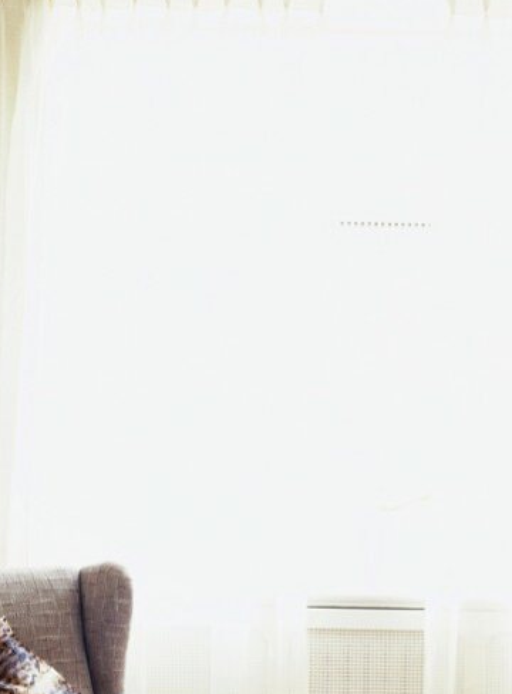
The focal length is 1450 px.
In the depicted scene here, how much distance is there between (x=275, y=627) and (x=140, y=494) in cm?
61

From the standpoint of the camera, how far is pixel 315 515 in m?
4.76

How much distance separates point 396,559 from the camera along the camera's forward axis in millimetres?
4775

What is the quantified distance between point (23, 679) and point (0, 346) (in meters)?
1.44

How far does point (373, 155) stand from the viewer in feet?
15.9

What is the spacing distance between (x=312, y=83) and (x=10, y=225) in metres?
1.07

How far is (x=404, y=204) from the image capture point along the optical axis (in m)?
4.84

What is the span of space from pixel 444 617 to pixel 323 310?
1073 mm

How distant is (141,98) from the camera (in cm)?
477

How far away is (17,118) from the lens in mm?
4713

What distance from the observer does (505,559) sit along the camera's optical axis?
4.61m

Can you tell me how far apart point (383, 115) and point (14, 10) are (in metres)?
1.22

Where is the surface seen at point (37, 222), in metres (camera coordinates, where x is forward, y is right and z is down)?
(4.70, -0.69, -0.39)

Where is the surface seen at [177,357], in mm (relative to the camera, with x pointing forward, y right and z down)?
(4706, -253, 36)

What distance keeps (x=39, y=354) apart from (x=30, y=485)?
419 millimetres

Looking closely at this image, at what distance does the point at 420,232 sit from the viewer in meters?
4.82

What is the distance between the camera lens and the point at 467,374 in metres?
4.61

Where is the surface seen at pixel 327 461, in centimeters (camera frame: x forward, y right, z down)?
(478, 24, 38)
